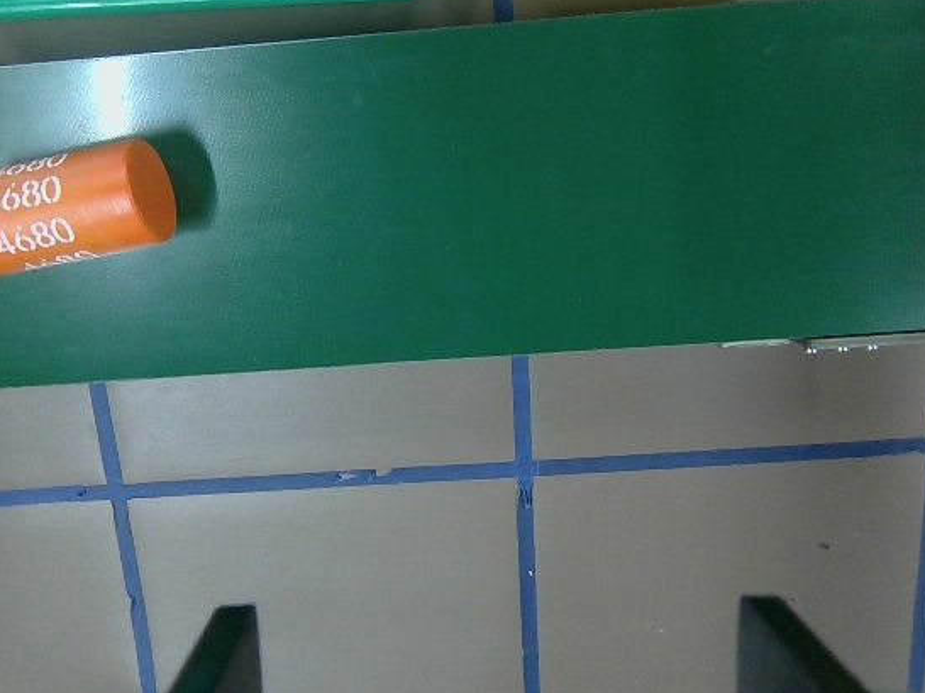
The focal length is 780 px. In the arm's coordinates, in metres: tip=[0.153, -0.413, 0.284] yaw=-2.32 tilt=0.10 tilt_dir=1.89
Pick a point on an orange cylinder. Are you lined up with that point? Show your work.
Orange cylinder: at (80, 205)
Where the gripper would land: (481, 346)
Offset right in the image ≈ -0.172 m
Offset up in the image ≈ 0.085 m
Image right, in the arm's axes = (cos(yaw), sin(yaw)) = (cos(-2.32), sin(-2.32)) = (-0.681, -0.732)
Image up, in the arm's axes = (-sin(yaw), cos(yaw)) = (0.732, -0.681)
Move = offset right * image right + offset up * image up = -0.172 * (-0.681, -0.732) + 0.085 * (0.732, -0.681) = (0.179, 0.068) m
New position = tip + move = (0.153, -0.413) + (0.179, 0.068) = (0.332, -0.345) m
Length of the move = sqrt(0.179^2 + 0.068^2) = 0.191 m
Lined up (within 0.02 m)? 0.191 >= 0.02, so no
